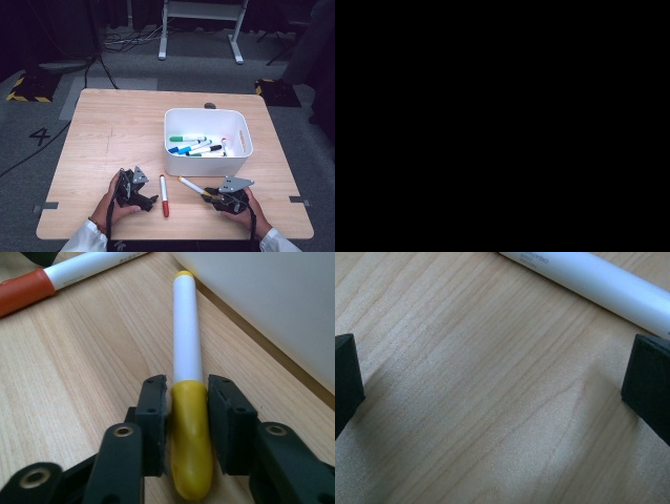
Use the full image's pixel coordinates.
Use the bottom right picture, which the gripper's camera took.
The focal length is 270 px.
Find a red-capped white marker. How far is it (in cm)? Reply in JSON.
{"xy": [609, 283], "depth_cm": 9.6}
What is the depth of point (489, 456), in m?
0.087
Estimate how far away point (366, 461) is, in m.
0.086
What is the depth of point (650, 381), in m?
0.074
